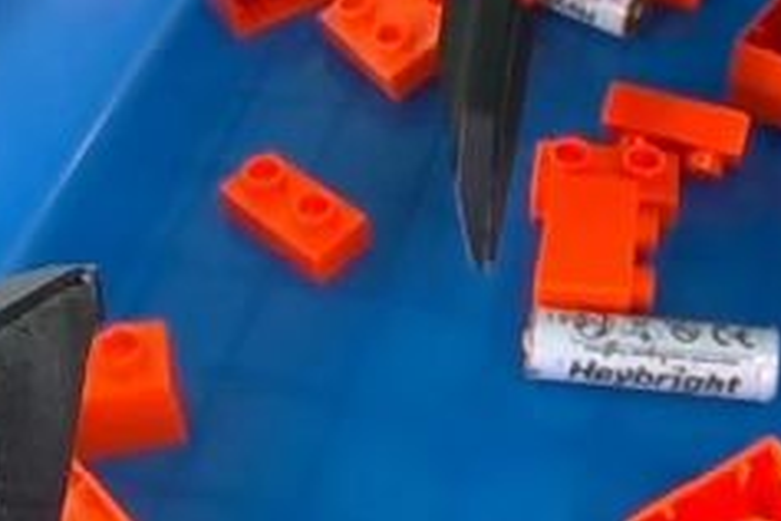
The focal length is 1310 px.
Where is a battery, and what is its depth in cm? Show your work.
Position in the image: (571, 347)
Edge pixels: (524, 340), (780, 366)
Span in pixels = √((780 - 524)² + (366 - 340)²) = 257 px
Actual span ≈ 4.6 cm
Distance from the camera = focal length × actual span / span in pixels = 1310 × 4.6 / 257 = 23.4 cm
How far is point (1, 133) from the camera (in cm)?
26.2
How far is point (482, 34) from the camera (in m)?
0.24
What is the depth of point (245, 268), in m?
0.27
